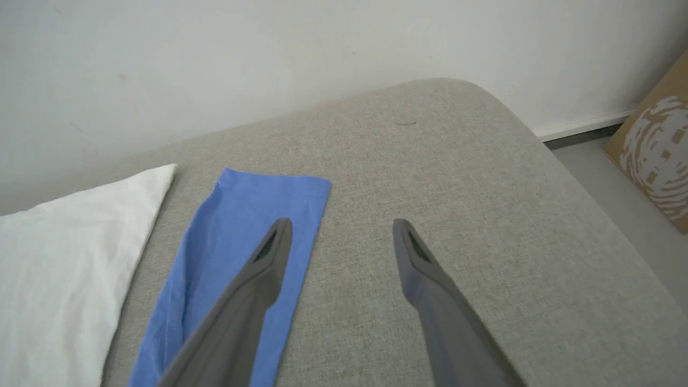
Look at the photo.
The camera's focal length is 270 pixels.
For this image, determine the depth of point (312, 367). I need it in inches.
Somewhere near 5.9 in.
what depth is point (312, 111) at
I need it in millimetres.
Maybe 322 mm.
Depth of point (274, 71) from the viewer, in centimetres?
The depth is 38.8 cm.
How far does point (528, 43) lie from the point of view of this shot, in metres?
The camera is 0.423 m from point (528, 43).
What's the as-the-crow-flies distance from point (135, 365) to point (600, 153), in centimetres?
I get 85.2 cm.
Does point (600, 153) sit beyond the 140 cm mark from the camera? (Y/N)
N.
